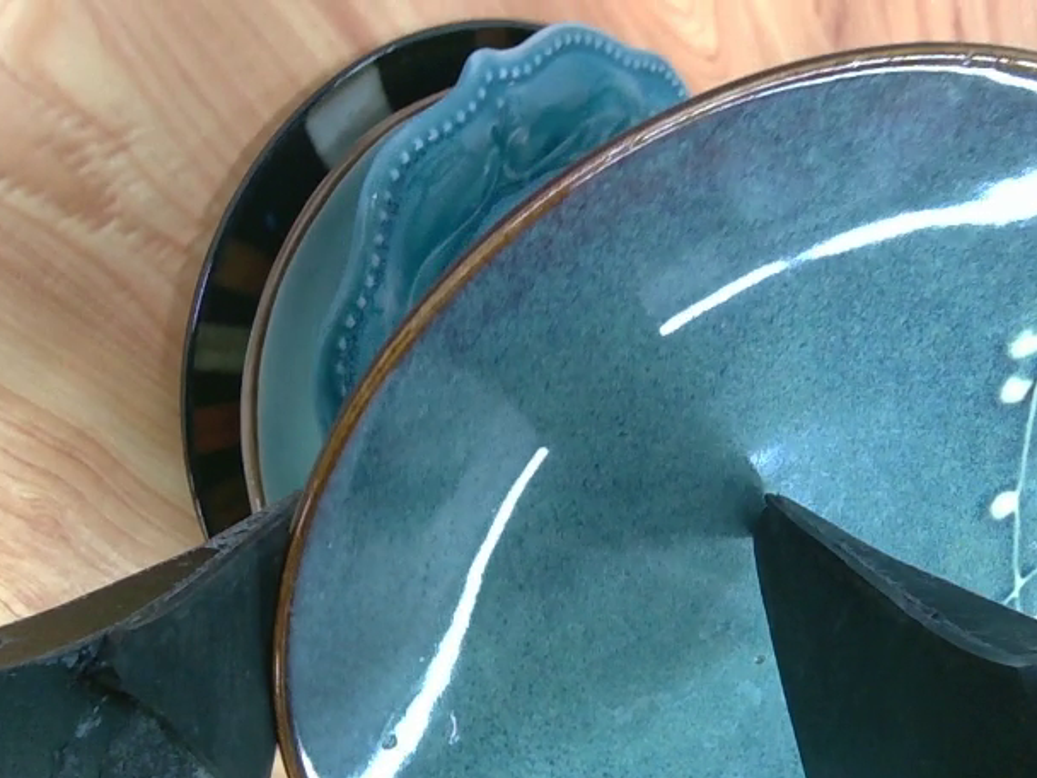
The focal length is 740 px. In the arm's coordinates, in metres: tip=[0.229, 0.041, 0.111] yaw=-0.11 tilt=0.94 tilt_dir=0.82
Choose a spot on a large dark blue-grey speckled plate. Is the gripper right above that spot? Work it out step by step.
Large dark blue-grey speckled plate: pixel (874, 299)
Where the gripper would land: (541, 502)
Offset right in the image ≈ 0.035 m
Offset up in the image ≈ 0.042 m
Image right, in the arm's axes = (cos(yaw), sin(yaw)) = (cos(-0.11), sin(-0.11)) = (0.994, -0.110)
Image up, in the arm's axes = (-sin(yaw), cos(yaw)) = (0.110, 0.994)
Move = offset right * image right + offset up * image up = 0.035 * (0.994, -0.110) + 0.042 * (0.110, 0.994) = (0.039, 0.038) m
Goal = tip + move = (0.229, 0.041) + (0.039, 0.038) = (0.268, 0.079) m
Distance to move = sqrt(0.039^2 + 0.038^2) = 0.054 m
Lined up (within 0.02 m)? 0.054 >= 0.02, so no
